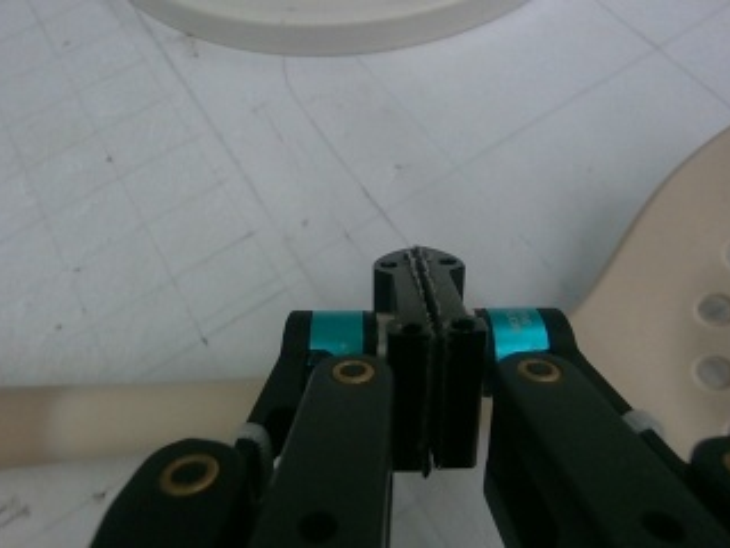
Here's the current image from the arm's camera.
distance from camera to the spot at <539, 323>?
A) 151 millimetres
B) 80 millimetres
B)

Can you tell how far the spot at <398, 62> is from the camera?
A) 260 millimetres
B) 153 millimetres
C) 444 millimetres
B)

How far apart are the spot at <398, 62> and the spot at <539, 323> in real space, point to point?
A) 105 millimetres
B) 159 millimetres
A)

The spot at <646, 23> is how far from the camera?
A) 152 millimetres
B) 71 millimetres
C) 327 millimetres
A)

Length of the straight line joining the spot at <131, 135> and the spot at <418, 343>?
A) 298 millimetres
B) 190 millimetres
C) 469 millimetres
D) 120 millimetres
D)

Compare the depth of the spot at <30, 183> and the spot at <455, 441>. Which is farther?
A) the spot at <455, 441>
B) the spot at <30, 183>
B)

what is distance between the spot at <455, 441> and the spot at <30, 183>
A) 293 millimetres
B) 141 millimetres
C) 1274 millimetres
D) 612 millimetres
B)

